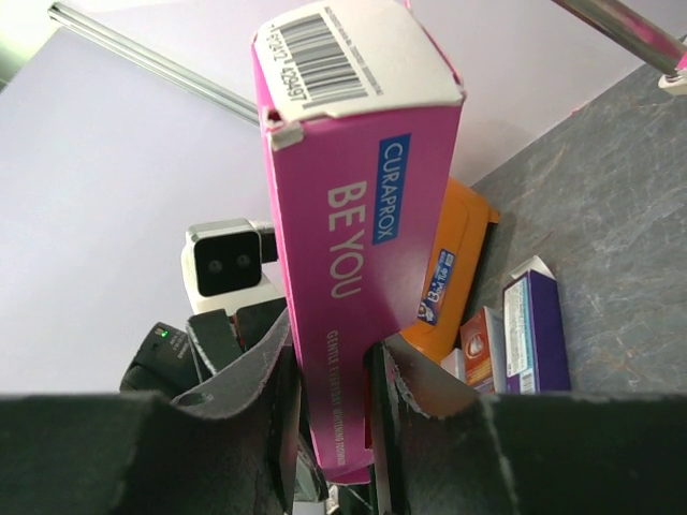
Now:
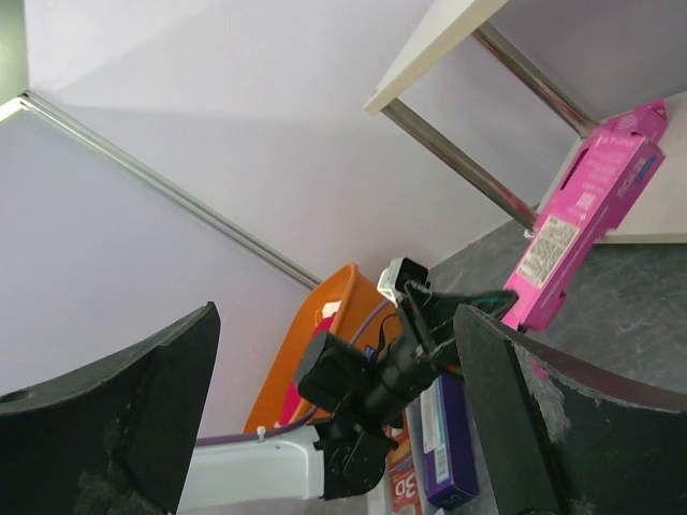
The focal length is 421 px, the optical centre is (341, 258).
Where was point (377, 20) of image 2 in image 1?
out of view
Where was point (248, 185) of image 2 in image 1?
hidden
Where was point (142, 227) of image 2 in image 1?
[195, 139]
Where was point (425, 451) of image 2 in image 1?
[509, 374]
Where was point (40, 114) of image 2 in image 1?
[72, 28]
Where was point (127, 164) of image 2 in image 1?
[169, 71]
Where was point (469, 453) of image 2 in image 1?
[565, 378]
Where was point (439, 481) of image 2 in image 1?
hidden
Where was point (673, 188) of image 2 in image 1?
out of view
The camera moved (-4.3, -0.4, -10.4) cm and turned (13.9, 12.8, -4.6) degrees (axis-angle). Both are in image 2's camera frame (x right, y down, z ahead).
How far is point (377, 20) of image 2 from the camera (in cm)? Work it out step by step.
In image 1: out of view, so can't triangulate
Depth ≈ 59.0 cm
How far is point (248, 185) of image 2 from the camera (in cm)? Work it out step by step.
In image 1: hidden, so can't triangulate
Depth ≈ 92.1 cm
